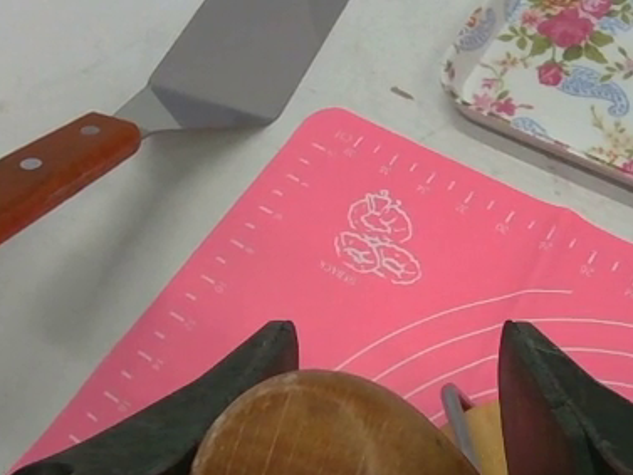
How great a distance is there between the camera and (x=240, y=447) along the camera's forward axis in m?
0.078

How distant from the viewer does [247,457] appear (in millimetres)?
77

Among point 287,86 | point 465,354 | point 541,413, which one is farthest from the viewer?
point 287,86

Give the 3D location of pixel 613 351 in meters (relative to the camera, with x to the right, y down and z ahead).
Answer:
(0.111, 0.043, 0.260)

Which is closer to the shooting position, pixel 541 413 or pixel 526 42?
pixel 541 413

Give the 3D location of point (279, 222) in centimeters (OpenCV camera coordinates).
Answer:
(-1.4, -0.6, 31.3)

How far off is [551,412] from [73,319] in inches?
9.85

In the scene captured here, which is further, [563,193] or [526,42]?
[526,42]

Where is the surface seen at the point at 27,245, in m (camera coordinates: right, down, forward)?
(-0.122, 0.004, 0.329)

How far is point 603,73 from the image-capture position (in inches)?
12.64

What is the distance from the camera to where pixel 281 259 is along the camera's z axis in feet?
0.999

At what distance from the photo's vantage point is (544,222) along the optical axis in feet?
0.955

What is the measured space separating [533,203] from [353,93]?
10.1cm

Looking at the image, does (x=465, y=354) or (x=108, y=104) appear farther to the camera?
(x=108, y=104)

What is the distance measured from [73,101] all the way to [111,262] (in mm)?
95

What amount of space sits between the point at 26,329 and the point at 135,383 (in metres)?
0.055

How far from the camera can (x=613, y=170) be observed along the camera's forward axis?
283 mm

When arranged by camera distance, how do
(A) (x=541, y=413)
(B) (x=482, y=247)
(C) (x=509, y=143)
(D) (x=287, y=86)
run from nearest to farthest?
(A) (x=541, y=413), (B) (x=482, y=247), (C) (x=509, y=143), (D) (x=287, y=86)

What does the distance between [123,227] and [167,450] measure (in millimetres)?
252

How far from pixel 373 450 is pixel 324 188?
0.811ft

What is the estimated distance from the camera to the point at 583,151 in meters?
0.304

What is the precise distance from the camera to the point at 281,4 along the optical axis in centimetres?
37.9

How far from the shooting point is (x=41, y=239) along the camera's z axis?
33.0cm
